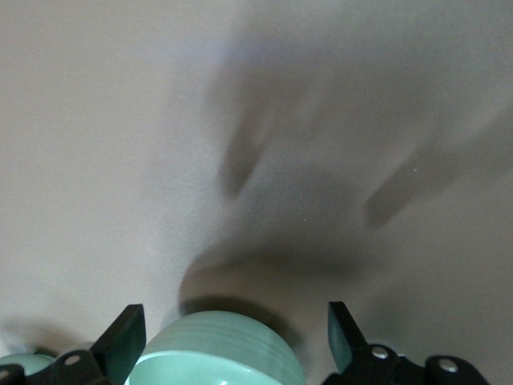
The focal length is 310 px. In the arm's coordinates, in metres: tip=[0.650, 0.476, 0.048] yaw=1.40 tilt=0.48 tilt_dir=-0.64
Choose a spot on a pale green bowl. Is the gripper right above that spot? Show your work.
Pale green bowl: at (220, 353)
Spot straight below the gripper: (256, 251)
Error right in the image ≈ -0.008 m
Error up in the image ≈ -0.025 m
Image right, in the arm's axes = (cos(yaw), sin(yaw)) = (cos(1.40), sin(1.40)) = (0.170, 0.985)
Image up, in the arm's axes = (-sin(yaw), cos(yaw)) = (-0.985, 0.170)
Move = error right · image right + error up · image up = -0.008 · (0.170, 0.985) + (-0.025) · (-0.985, 0.170) = (0.023, -0.012) m
New position = tip + move = (0.650, 0.476) + (0.023, -0.012) = (0.673, 0.464) m
Length of the move = √(0.023² + (-0.012)²) = 0.026 m
Lined up (within 0.02 m)? 0.026 ≥ 0.02, so no
